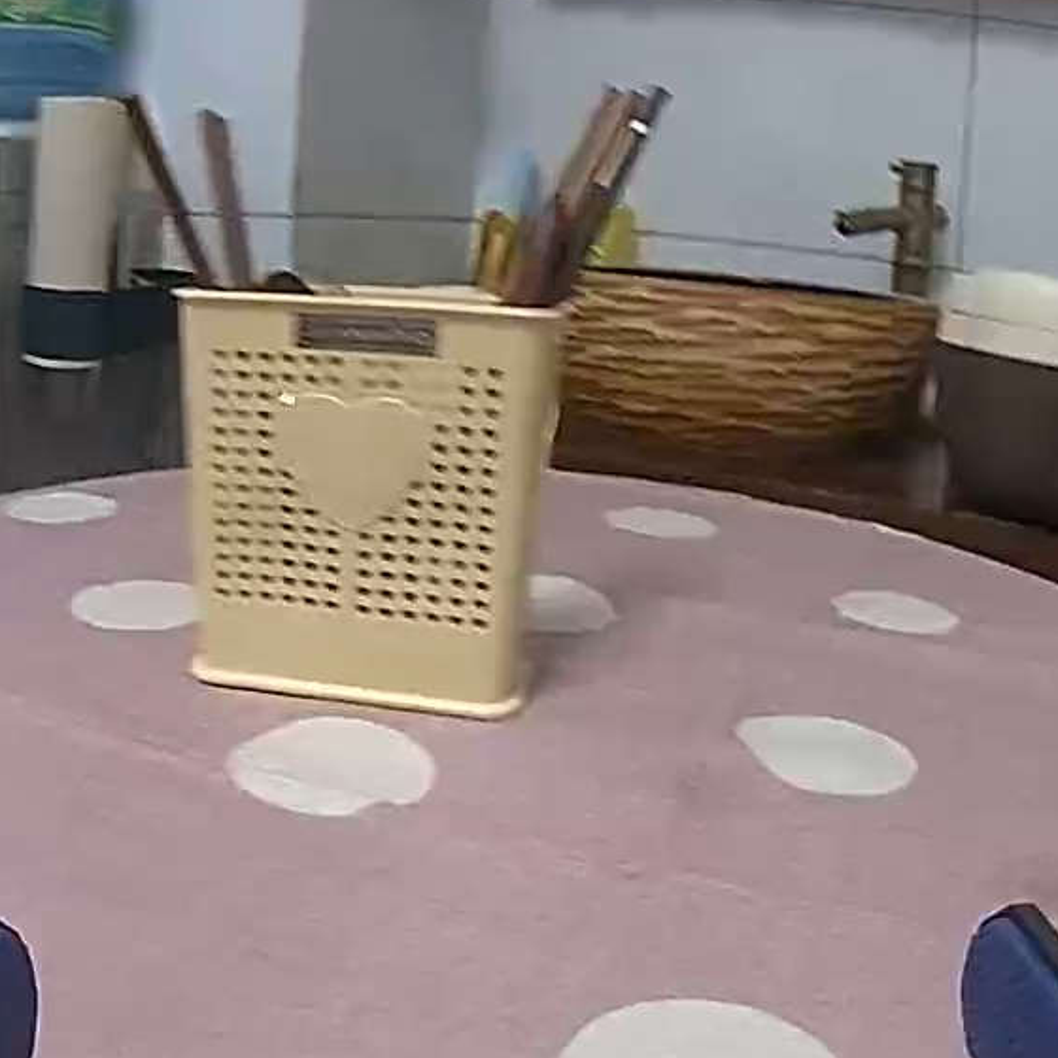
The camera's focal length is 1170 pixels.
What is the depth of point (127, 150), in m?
0.897
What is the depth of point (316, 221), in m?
1.088
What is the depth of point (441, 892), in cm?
32.5
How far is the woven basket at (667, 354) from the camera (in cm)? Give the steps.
Real size ≈ 13.3 cm
Edge pixels: (739, 443), (757, 281)
Apparent size = √((757 − 739)² + (443 − 281)²) = 163 px
Depth = focal length × real size / apparent size = 1170 × 13.3 / 163 = 95.5 cm
